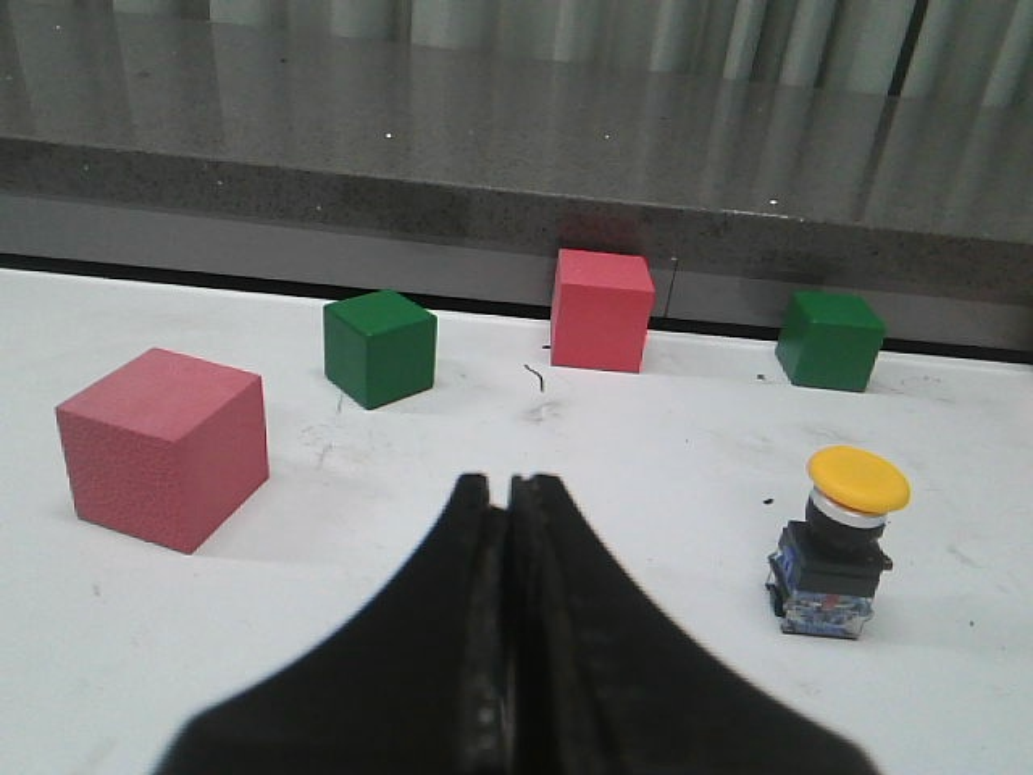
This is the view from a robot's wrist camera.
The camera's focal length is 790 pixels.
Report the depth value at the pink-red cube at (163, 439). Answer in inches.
Around 12.3 inches.
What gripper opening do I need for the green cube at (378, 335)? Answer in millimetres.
Probably around 65 millimetres.
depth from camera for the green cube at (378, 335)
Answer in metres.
Somewhere near 0.436 metres.
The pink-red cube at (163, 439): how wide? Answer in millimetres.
About 93 millimetres, judging by the image.
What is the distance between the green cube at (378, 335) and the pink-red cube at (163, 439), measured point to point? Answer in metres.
Roughly 0.144 metres.
